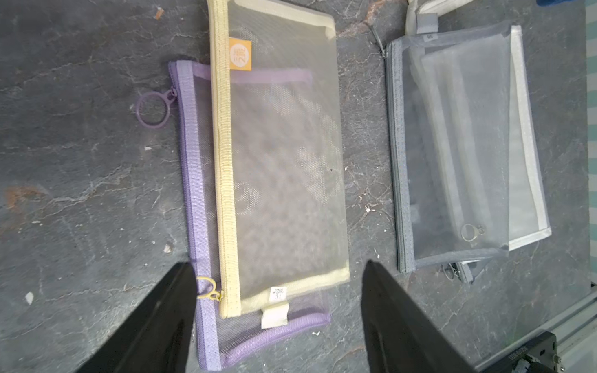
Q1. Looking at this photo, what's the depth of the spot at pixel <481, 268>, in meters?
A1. About 0.372 meters.

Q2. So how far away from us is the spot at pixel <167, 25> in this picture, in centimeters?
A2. About 18.3 centimeters.

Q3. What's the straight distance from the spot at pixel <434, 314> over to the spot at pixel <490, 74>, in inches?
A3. About 10.1 inches.

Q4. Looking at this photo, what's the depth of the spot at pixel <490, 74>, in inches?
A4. About 11.5 inches.

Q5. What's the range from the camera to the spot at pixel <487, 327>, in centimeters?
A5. About 40.5 centimeters.

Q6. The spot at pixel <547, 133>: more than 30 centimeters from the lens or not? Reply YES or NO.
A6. YES.

